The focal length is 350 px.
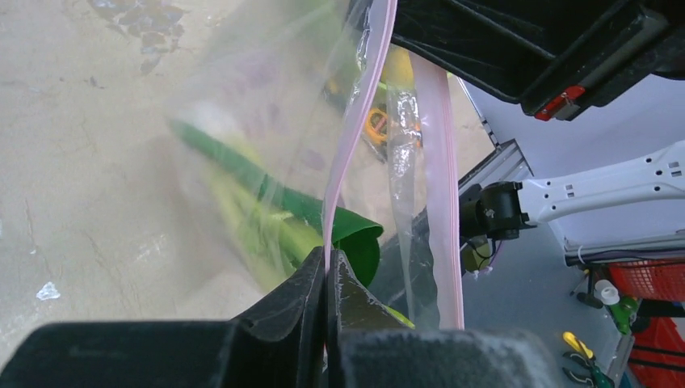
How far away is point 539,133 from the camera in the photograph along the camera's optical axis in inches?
30.04

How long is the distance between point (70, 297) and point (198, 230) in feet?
0.446

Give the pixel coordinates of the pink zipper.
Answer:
[358, 122]

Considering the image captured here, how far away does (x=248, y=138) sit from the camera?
48.2 cm

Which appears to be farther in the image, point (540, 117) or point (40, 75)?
point (40, 75)

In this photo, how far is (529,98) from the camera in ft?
0.473

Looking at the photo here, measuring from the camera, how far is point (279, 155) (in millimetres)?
497

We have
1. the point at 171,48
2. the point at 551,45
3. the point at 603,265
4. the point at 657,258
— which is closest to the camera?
the point at 551,45

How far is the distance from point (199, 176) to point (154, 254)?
0.346ft

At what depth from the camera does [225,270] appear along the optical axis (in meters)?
0.426

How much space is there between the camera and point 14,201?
340 mm

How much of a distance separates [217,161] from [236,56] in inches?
6.43

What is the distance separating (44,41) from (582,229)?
0.992m

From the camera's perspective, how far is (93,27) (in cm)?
41.2

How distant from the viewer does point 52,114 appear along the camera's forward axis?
372 millimetres

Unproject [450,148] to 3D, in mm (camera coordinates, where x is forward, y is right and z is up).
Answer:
(171, 51, 23)

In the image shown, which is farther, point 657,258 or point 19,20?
point 657,258

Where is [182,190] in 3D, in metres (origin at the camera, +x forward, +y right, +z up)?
(0.422, -0.200, 0.006)
